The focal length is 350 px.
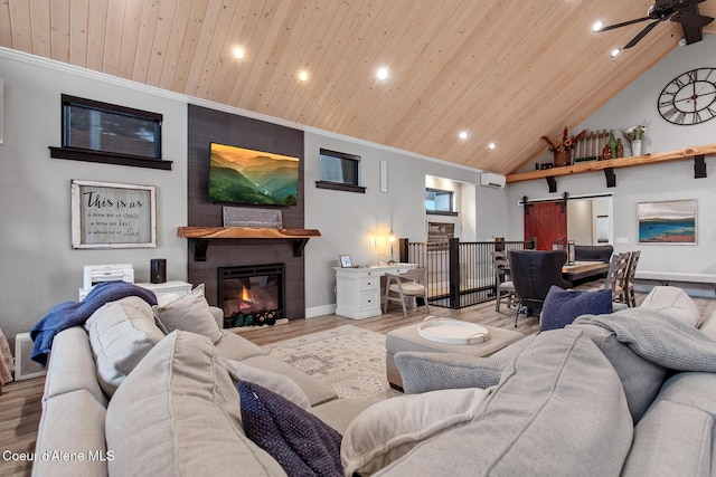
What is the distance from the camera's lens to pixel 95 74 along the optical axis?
3.49 m

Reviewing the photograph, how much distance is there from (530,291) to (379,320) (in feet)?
6.61

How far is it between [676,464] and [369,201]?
5423 millimetres

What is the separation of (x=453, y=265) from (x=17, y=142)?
5.43 meters

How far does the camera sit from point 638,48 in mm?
6156

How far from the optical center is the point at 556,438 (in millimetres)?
563

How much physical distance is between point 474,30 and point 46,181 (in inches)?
202

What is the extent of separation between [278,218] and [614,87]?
7.37 meters

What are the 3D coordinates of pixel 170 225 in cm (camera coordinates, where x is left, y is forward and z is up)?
(215, 397, 15)

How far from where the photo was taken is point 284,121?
193 inches

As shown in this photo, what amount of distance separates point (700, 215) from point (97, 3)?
938 cm

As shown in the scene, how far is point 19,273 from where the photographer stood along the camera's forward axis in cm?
315

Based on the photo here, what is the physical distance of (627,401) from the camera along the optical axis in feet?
2.87

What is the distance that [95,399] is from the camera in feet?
3.06

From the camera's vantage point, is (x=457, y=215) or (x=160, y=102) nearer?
(x=160, y=102)

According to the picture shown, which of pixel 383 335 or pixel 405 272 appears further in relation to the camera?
pixel 405 272

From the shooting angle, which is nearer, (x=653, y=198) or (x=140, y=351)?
(x=140, y=351)

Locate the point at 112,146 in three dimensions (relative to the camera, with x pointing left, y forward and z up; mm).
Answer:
(2600, 3670, 971)

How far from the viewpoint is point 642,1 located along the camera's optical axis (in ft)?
16.6

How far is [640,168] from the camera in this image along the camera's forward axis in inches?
278

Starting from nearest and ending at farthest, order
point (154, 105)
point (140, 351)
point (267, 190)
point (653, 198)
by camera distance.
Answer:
point (140, 351)
point (154, 105)
point (267, 190)
point (653, 198)

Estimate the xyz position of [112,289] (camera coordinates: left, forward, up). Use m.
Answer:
(1.42, 2.01, -0.30)

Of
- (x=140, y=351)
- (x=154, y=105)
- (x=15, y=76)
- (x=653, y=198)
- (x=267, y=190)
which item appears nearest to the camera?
(x=140, y=351)
